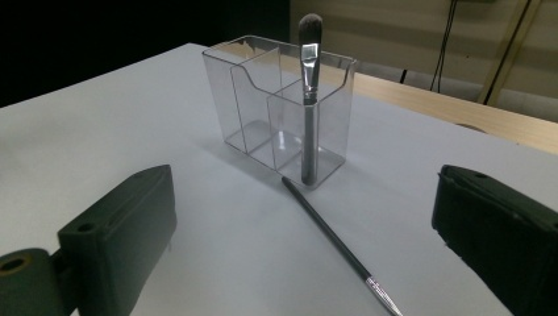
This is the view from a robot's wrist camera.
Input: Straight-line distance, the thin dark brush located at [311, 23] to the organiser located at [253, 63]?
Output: 2.3 inches
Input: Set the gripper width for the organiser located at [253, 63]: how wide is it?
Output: 5.2 inches
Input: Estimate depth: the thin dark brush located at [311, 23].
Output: 9.1 inches
